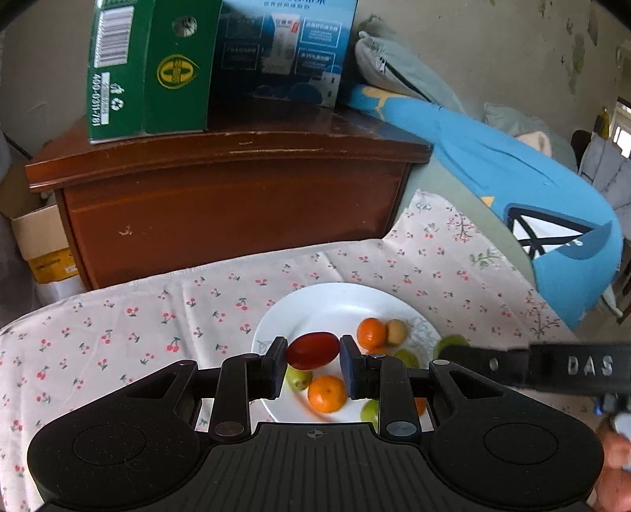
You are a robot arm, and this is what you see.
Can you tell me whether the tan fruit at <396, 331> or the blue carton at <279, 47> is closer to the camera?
tan fruit
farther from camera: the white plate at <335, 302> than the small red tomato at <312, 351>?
yes
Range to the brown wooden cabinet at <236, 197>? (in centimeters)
30.1
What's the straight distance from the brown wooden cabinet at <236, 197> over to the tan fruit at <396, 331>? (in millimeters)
218
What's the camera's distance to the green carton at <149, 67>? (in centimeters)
16.6
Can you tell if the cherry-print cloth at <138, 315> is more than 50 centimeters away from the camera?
no
